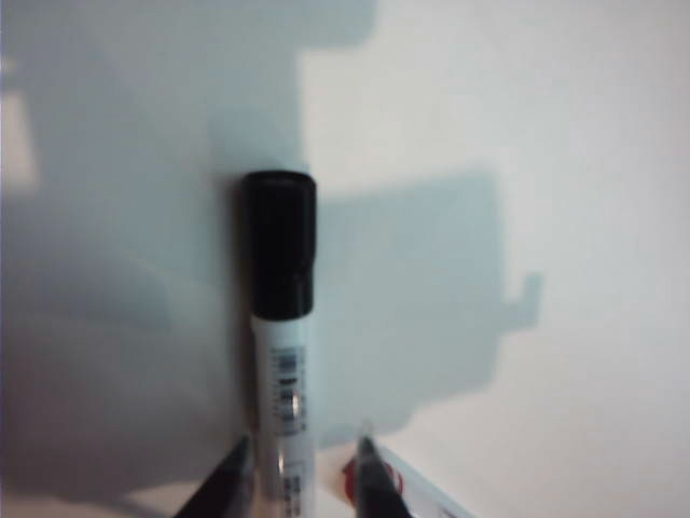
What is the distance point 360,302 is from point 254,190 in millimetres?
45

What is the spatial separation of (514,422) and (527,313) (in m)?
0.04

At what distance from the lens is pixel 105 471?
12.4cm

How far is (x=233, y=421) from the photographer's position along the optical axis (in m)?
0.13

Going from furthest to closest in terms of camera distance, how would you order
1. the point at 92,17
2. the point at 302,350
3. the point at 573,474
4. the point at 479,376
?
the point at 573,474, the point at 479,376, the point at 302,350, the point at 92,17

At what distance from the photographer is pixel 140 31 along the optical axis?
96 millimetres

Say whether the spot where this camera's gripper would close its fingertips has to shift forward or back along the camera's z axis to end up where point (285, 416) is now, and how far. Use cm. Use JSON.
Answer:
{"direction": "forward", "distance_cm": 2.3}

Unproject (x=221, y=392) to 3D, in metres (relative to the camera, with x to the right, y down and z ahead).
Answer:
(-0.034, 0.034, 0.126)

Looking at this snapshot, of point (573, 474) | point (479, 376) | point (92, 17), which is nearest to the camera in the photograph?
point (92, 17)

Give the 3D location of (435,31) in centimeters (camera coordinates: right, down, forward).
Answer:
(1.9, -5.3, 11.3)

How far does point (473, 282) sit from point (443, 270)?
11 millimetres

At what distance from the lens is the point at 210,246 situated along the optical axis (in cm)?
11.3

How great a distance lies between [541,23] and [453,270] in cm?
6.5

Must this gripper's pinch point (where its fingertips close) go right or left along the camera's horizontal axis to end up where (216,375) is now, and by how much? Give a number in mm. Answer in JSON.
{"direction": "left", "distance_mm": 26}

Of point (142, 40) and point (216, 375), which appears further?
point (216, 375)

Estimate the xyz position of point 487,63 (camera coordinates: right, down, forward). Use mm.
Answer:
(32, -48, 119)

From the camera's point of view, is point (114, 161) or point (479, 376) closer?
point (114, 161)

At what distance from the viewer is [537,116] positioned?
0.13m

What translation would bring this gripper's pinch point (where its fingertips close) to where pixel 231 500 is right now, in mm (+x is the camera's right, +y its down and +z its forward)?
(-10, 0, -18)

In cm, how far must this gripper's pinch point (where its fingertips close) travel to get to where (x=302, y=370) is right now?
2.4

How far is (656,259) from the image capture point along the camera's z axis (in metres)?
0.16

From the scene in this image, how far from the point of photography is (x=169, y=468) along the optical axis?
0.424 ft

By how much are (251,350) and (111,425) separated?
0.04 meters

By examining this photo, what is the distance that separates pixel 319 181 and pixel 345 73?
0.03 meters

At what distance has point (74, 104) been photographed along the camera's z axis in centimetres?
9.7

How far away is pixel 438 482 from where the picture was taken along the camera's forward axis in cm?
16.0

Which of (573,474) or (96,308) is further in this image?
(573,474)
